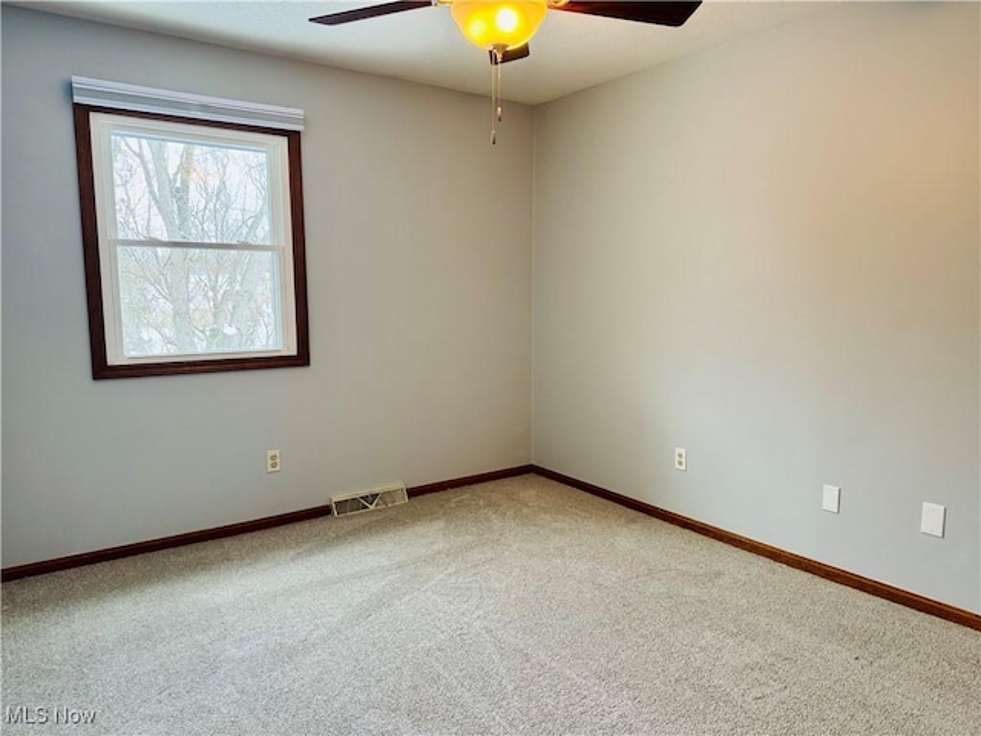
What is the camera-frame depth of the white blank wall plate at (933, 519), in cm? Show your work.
Edges: (933, 503), (933, 536)
Actual size across the view ≈ 13.0 cm
Size in pixels = 536 − 503 = 33 px
Focal length ≈ 630 px
Depth = focal length × actual size ÷ size in pixels = 630 × 13.0 ÷ 33 = 248.2 cm
